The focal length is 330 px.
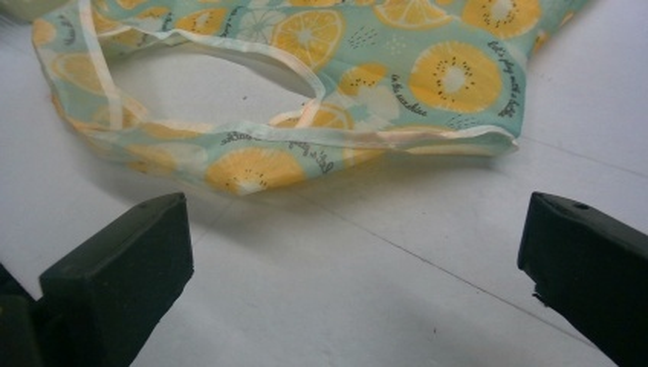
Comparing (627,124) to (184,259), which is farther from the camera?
(627,124)

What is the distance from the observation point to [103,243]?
0.211 ft

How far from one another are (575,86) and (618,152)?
0.052 metres

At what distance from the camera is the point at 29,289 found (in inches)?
6.19

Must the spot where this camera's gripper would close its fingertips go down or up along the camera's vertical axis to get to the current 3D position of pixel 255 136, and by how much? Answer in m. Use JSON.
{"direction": "up", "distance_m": 0.027}

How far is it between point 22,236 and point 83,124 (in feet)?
0.235

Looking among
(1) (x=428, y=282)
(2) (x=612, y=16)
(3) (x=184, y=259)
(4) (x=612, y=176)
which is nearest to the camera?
(3) (x=184, y=259)

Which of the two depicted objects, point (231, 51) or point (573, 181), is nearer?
point (573, 181)

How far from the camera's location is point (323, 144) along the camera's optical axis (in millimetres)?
139

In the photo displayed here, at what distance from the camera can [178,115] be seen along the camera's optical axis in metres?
0.216

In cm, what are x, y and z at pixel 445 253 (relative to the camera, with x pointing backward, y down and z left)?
(-14.6, 3.1, -5.4)

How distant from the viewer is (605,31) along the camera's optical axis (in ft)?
0.757

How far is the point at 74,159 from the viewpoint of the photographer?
0.205 meters

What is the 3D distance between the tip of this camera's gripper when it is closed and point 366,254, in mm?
46

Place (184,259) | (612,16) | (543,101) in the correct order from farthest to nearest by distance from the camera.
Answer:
(612,16) → (543,101) → (184,259)

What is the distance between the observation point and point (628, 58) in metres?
0.212

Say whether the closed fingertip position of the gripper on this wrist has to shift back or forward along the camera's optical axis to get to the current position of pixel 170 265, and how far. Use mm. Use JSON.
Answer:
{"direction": "back", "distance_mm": 32}

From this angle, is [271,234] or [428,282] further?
[271,234]

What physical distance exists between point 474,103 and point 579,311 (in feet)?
0.372

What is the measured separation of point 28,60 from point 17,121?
0.284ft

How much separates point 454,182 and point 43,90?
11.92 inches

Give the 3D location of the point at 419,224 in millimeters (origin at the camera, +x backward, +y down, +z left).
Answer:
(-155, 19, -45)

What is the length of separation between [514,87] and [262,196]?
13.7 centimetres

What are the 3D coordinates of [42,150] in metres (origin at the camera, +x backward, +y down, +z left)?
(-0.214, -0.021, 0.182)

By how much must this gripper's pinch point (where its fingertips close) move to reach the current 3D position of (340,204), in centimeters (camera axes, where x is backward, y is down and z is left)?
(-5.3, 0.4, 0.1)

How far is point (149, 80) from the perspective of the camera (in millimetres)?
242

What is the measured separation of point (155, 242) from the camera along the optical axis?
0.242 ft
